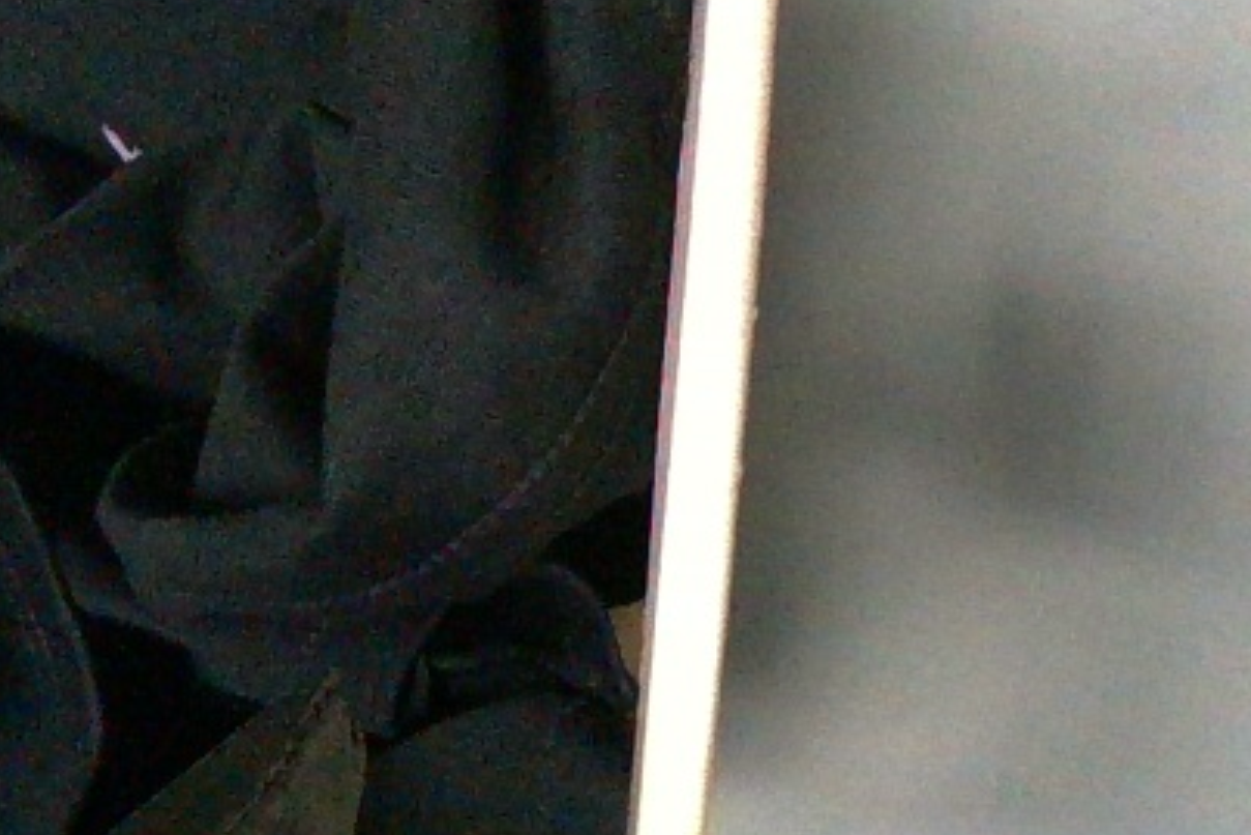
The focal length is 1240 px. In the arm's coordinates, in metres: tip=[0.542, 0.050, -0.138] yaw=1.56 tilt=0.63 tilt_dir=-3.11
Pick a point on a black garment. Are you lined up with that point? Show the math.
Black garment: pixel (200, 274)
Going straight down, the gripper lands at: (785, 592)
Error right in the picture ≈ -0.112 m
Error up in the picture ≈ 0.060 m
Picture right, in the arm's axes = (cos(yaw), sin(yaw)) = (cos(1.56), sin(1.56)) = (0.011, 1.000)
Picture up, in the arm's axes = (-sin(yaw), cos(yaw)) = (-1.000, 0.011)
Move = error right × picture right + error up × picture up = -0.112 × (0.011, 1.000) + 0.060 × (-1.000, 0.011) = (-0.061, -0.111) m
New position = tip + move = (0.542, 0.050) + (-0.061, -0.111) = (0.481, -0.061) m
Length of the move = √((-0.061)² + (-0.111)²) = 0.127 m
Lined up (within 0.02 m)? 0.127 ≥ 0.02, so no
